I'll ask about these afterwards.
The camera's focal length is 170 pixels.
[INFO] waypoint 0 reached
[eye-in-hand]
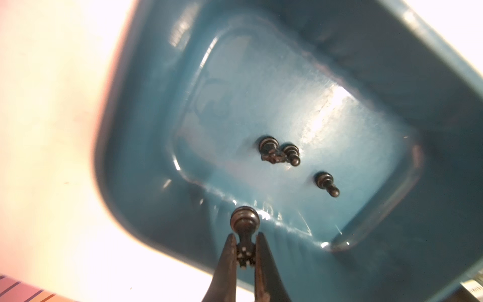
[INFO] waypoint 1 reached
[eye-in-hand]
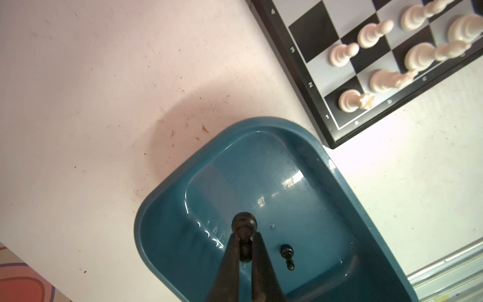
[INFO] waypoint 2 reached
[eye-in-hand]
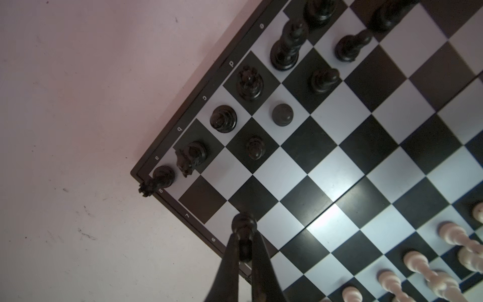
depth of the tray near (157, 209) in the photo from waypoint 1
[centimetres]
I'd estimate 13.9 cm.

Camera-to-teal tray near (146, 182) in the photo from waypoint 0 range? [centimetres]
Somewhere near 12.0 cm.

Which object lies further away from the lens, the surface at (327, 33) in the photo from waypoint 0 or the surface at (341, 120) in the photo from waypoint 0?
That would be the surface at (341, 120) in the photo from waypoint 0.

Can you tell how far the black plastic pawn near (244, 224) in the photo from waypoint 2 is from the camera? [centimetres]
About 9.7 cm.

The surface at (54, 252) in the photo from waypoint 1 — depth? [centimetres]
Around 22.2 cm.

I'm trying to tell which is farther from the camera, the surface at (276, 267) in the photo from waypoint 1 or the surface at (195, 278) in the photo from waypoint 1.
The farther one is the surface at (276, 267) in the photo from waypoint 1.

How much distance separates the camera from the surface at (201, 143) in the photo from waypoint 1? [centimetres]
The surface at (201, 143) in the photo from waypoint 1 sits about 18.1 cm away.

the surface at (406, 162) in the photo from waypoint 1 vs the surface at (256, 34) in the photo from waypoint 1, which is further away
The surface at (406, 162) in the photo from waypoint 1 is deeper.

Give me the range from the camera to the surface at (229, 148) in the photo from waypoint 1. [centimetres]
17.9 cm from the camera.

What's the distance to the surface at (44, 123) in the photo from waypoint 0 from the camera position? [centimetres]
14.6 cm from the camera.

